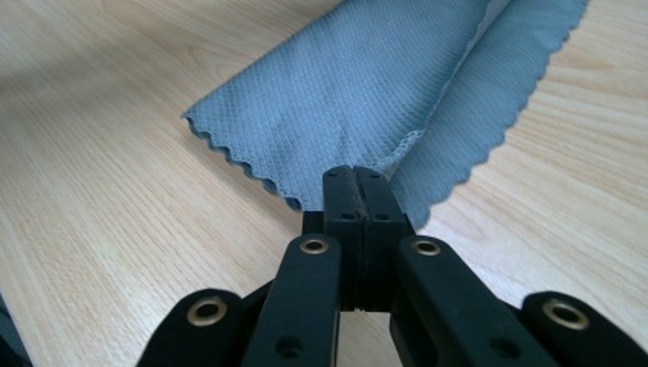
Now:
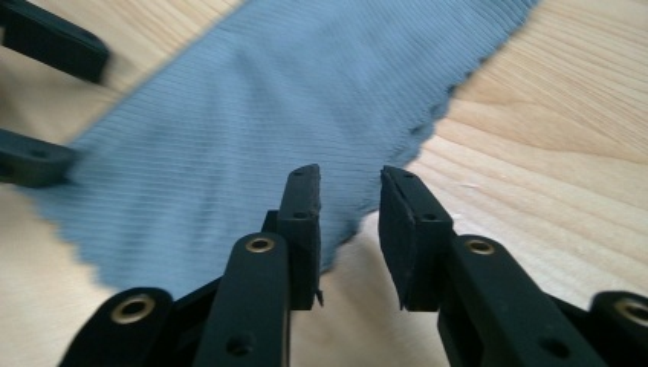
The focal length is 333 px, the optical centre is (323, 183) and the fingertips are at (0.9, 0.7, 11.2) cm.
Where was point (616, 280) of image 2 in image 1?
out of view
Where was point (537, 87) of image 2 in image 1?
[625, 56]
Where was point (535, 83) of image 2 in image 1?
[622, 53]
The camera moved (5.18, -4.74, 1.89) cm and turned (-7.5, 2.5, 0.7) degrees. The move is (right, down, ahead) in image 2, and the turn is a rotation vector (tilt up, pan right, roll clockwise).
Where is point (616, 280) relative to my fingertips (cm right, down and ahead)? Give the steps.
Same point in image 1: out of view, so can't triangulate
Estimated depth ≈ 11.1 cm
Right of the camera = (x − centre x) × depth / focal length = (616 − 323) × 11.1 / 333 = 9.8 cm
Down from the camera = (y − centre y) × depth / focal length = (280 − 183) × 11.1 / 333 = 3.2 cm
Offset = (right, down, depth) − fingertips = (9.8, 3.2, 11.1) − (0.9, 0.7, 11.2) = (8.9, 2.5, -0.1) cm
Is that point where the fingertips would close? no
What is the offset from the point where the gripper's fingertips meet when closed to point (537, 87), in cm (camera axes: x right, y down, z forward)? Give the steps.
Same point in image 1: (625, 56)
Lens distortion: small
With the camera's turn undone = (625, 56) rotated by (7.5, -2.5, -0.7) degrees = (615, 6)
Disparity in y = 6 − 87 = -81 px
Pixels from centre = 6 − 183 = -177 px
Depth = (focal length × move down − pixels from centre × move ahead) / disparity = (333 × (-4.74) − (-177) × 1.89) / (-81) = (-1578.42 − (-334.53)) / (-81) = -1243.89 / (-81) = 15.4 cm
Right of the camera = (x − centre x) × depth / focal length = (537 − 323) × 15.4 / 333 = 9.9 cm
Down from the camera = (y − centre y) × depth / focal length = (87 − 183) × 15.4 / 333 = -4.4 cm
Offset = (right, down, depth) − fingertips = (9.9, -4.4, 15.4) − (0.9, 0.7, 11.2) = (9.0, -5.1, 4.2) cm
Is that point where the fingertips would close? no
